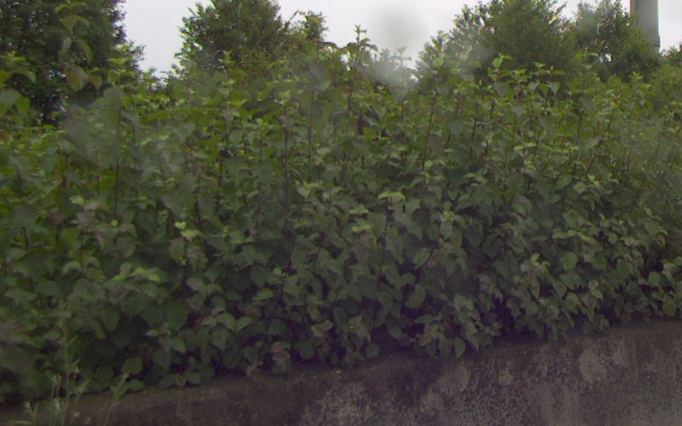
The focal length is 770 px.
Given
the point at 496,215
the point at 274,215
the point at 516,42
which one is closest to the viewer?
the point at 274,215

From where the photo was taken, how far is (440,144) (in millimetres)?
2873

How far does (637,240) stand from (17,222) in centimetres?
223

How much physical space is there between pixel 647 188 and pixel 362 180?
120 cm

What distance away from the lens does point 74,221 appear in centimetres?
253

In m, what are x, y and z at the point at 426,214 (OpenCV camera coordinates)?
(0.29, 0.00, 2.64)

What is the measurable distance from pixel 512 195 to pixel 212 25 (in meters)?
30.2

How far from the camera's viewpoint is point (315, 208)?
8.63 ft

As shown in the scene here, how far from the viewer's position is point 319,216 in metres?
2.75

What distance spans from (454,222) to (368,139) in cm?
70

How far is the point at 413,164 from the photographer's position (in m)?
2.98

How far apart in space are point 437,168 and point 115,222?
1.19 m

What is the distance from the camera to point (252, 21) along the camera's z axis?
31.6 m

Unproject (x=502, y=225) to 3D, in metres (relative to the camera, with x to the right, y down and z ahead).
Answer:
(0.58, 0.05, 2.72)

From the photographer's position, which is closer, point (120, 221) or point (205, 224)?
point (120, 221)

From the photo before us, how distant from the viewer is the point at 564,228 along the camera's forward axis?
9.17 feet

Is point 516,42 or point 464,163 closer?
point 464,163

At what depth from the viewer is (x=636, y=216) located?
298cm

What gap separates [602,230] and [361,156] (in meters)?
0.96

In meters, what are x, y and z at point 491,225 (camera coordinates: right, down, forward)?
(0.57, 0.04, 2.88)

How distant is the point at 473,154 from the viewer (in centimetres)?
286

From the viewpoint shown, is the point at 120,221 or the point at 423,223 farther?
the point at 423,223

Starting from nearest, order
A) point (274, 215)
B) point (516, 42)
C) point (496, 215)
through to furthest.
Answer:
point (274, 215) < point (496, 215) < point (516, 42)
